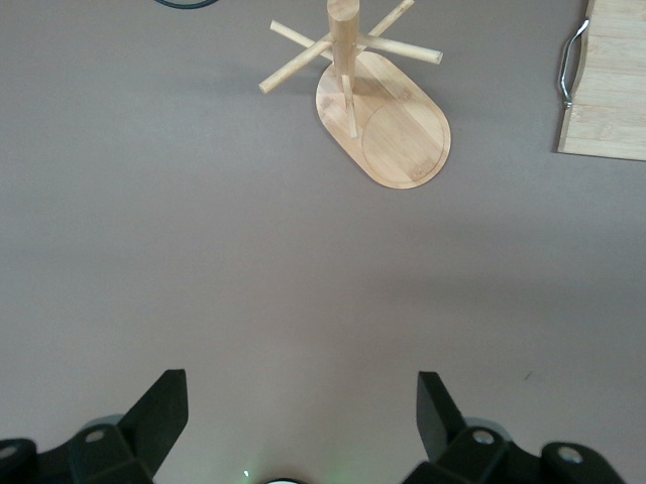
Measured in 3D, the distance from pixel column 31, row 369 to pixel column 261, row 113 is 60.0 centimeters.
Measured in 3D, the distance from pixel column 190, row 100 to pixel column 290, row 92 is 15.0 centimeters.
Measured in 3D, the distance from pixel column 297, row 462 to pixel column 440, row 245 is 46.0 centimeters.
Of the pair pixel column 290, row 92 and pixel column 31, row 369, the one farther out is pixel column 31, row 369.
